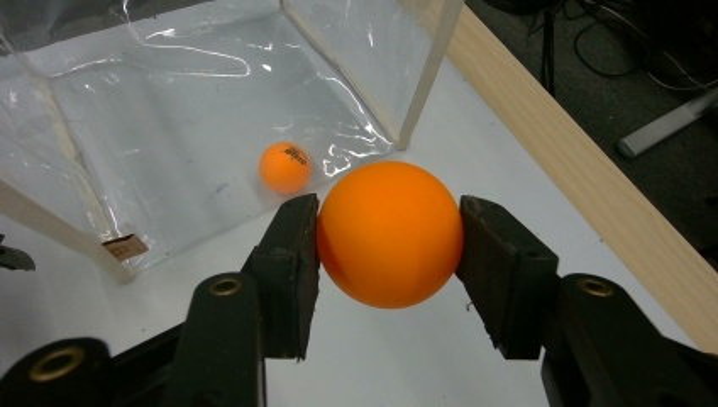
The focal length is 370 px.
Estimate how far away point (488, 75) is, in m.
0.416
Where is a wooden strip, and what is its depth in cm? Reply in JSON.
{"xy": [674, 273], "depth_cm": 34.2}
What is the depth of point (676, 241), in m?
0.357
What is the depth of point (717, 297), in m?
0.337
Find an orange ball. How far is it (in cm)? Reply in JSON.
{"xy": [285, 163], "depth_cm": 27.3}
